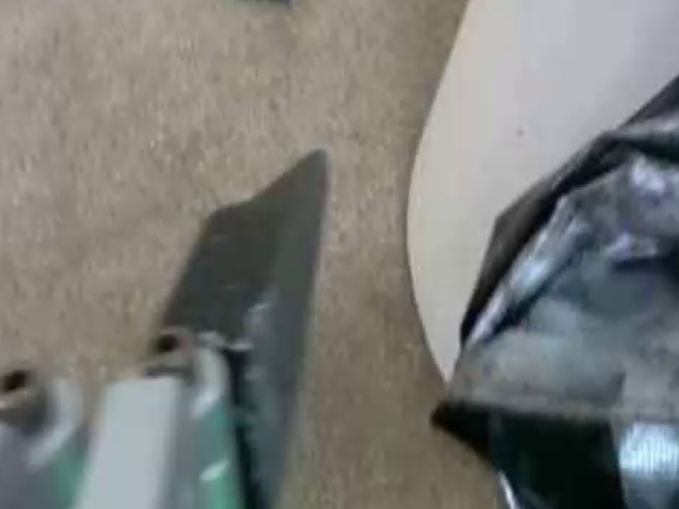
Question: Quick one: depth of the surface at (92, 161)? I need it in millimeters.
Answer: Around 339 mm.

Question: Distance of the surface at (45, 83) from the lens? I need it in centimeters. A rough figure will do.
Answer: Around 34 cm.

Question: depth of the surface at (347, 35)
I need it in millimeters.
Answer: Around 394 mm.

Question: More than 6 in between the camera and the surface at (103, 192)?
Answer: Yes.

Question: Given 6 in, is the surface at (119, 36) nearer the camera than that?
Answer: No.

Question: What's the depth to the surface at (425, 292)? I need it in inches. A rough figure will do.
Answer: Around 13 in.

